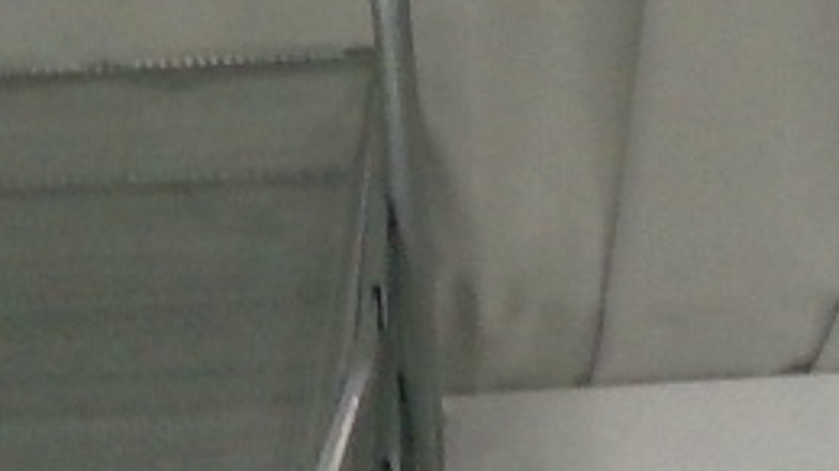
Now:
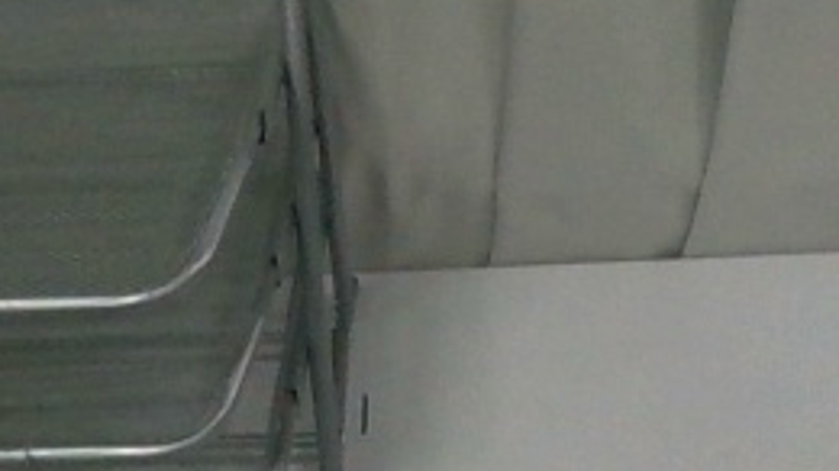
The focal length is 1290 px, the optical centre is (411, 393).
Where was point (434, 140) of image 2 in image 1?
[534, 247]
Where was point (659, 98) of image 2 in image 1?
[801, 197]
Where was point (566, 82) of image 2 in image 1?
[693, 180]
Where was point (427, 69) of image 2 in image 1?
[529, 167]
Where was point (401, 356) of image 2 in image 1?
out of view
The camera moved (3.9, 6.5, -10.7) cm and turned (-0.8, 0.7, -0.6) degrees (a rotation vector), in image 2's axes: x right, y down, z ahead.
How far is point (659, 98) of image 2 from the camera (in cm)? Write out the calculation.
In image 1: (801, 197)
Lens distortion: small
Without the rotation = (801, 197) rotated by (0.8, -0.7, 0.6) degrees = (787, 183)
Shift in x = 787 − 659 = 128 px
Pixels from centre = 787 − 411 = 376 px
Depth = (focal length × move right − pixels from centre × move ahead) / shift = (1290 × 3.9 − 376 × (-10.7)) / 128 = (5031 − (-4023.2)) / 128 = 9054.2 / 128 = 70.7 cm
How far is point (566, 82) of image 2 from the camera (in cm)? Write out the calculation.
In image 1: (693, 180)
Lens distortion: small
Without the rotation = (693, 180) rotated by (0.8, -0.7, 0.6) degrees = (679, 165)
Shift in x = 679 − 566 = 113 px
Pixels from centre = 679 − 411 = 268 px
Depth = (focal length × move right − pixels from centre × move ahead) / shift = (1290 × 3.9 − 268 × (-10.7)) / 113 = (5031 − (-2867.6)) / 113 = 7898.6 / 113 = 69.9 cm
